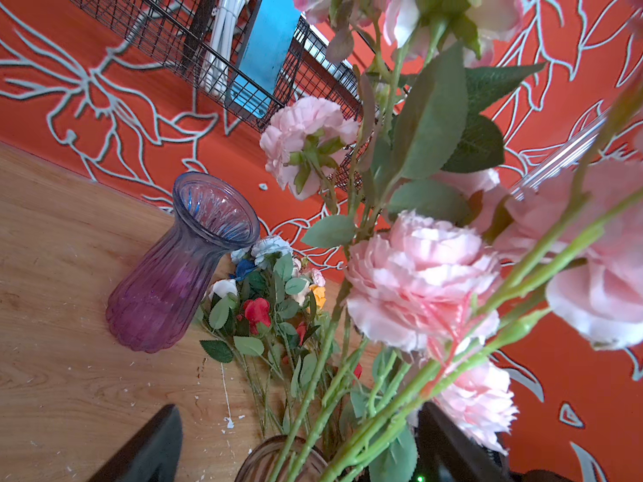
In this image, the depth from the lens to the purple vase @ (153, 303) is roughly 340 millimetres.
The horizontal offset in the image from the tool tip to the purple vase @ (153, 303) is 165 millimetres left.
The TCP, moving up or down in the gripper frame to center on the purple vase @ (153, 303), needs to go 115 millimetres down.
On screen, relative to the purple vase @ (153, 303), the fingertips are lower.
